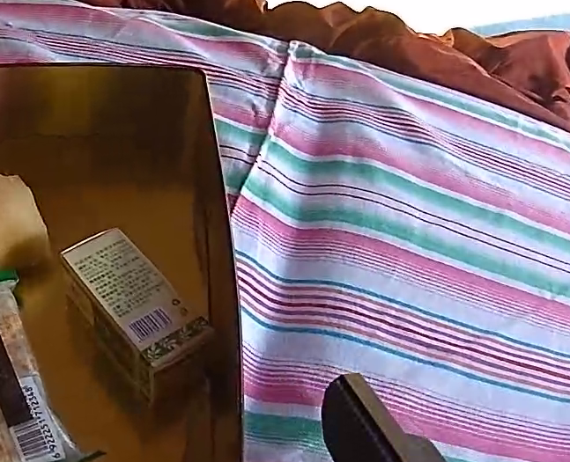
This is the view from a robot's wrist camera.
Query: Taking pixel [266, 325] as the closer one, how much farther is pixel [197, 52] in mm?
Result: 148 mm.
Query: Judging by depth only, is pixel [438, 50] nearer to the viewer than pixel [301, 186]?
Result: No.
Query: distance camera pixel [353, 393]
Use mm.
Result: 103 mm.
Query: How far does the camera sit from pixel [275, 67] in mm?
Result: 409 mm.
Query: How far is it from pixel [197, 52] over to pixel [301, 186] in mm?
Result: 153 mm.
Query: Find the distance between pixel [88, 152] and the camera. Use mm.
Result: 304 mm.
